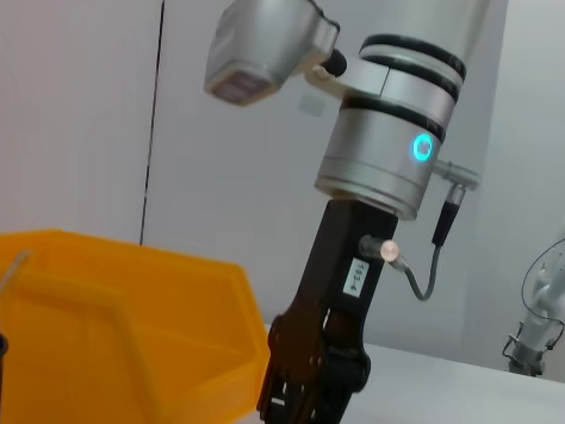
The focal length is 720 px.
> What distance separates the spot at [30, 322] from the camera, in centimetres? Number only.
43.6
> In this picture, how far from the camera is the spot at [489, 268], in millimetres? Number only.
2649
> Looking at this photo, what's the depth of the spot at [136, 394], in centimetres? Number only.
40.4
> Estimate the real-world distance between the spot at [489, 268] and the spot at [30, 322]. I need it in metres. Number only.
2.394
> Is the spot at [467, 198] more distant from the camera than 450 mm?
Yes.
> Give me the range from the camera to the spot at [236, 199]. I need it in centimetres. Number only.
87.2
